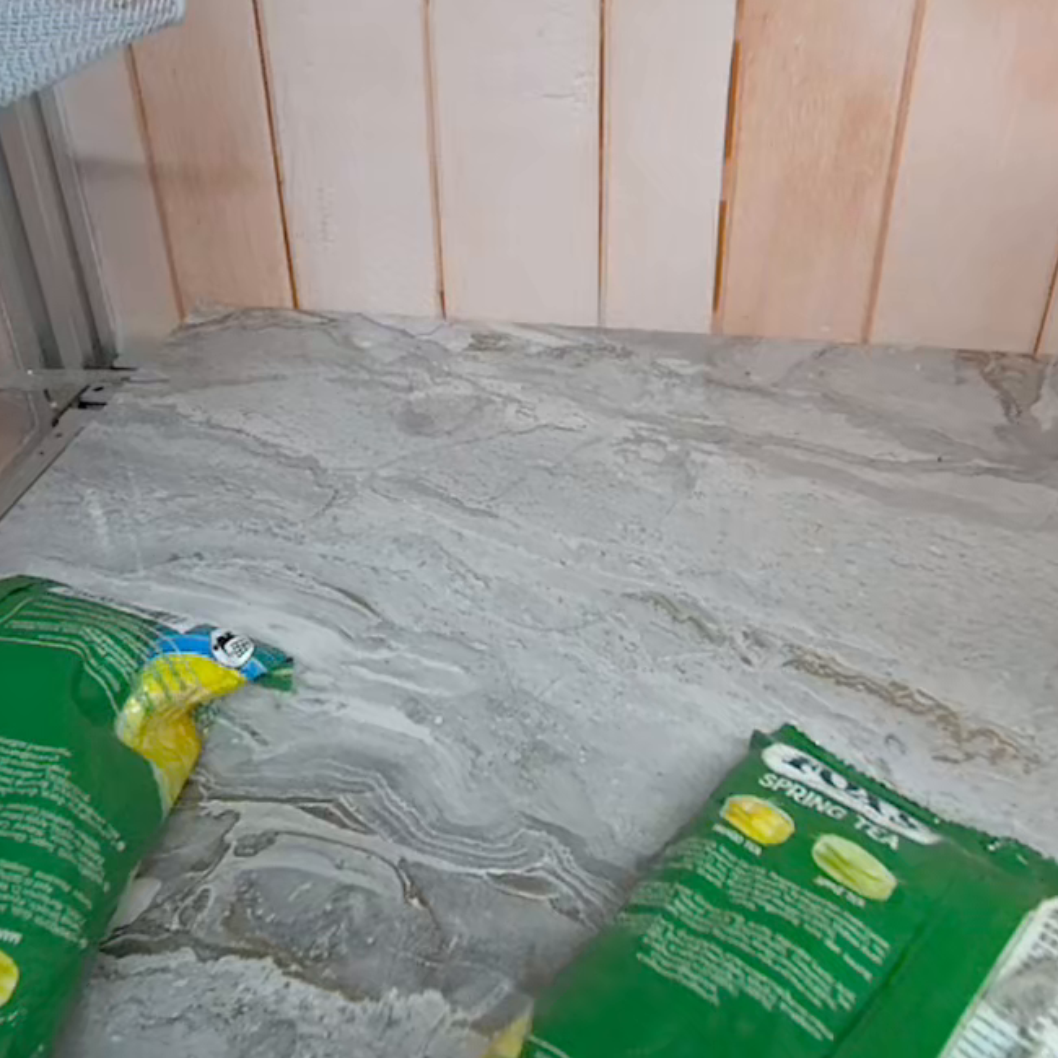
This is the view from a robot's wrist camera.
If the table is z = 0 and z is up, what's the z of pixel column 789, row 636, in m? approximately 0.00 m
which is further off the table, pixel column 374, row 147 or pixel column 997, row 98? pixel column 997, row 98
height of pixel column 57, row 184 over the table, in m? approximately 0.05 m
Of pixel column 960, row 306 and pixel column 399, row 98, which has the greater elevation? pixel column 399, row 98
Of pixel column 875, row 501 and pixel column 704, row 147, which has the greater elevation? pixel column 704, row 147
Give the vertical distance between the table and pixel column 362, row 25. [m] approximately 0.11 m
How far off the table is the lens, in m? approximately 0.21 m
